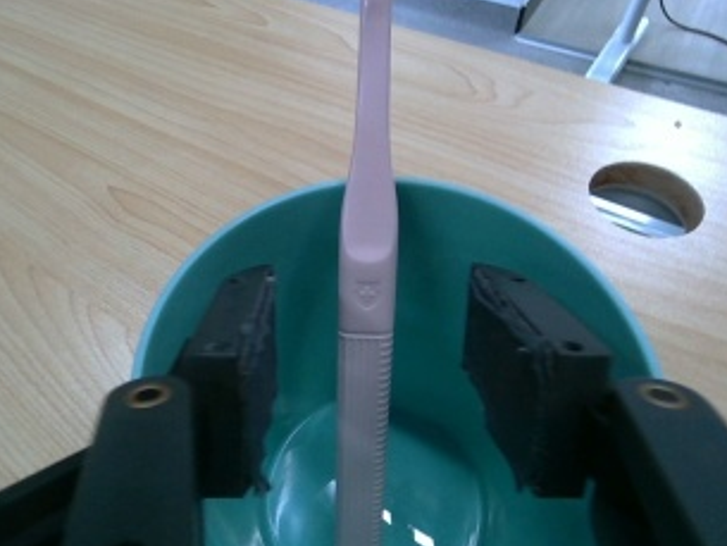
What's the front-to-back distance from the pink toothbrush located at (368, 287) to the spot at (415, 303), relative to the camera? In m, please. A rough figure will do. Leave out the unit.
Answer: 0.05
What's the front-to-back distance from the spot at (120, 129) to the spot at (582, 27), relative to the camera? In m, please. A rough figure will do. Leave out the unit.
Answer: 1.24
What's the front-to-back distance from the spot at (492, 84) to the spot at (446, 25), relative to the camera? In m, please. A rough figure will do. Leave out the unit.
Answer: 1.26
Work out how far the spot at (48, 349) is from the camera's viewpoint. In m, please. A rough figure will do. Leave out the unit.
Answer: 0.20
Find the depth of the spot at (151, 41). In m, please. A rough figure will do. Leave out the unit.
Answer: 0.34
What is the distance between the pink toothbrush located at (368, 287) and the spot at (415, 303), measured point to point? In m, please. A rough figure will do. Leave out the unit.
Answer: 0.05
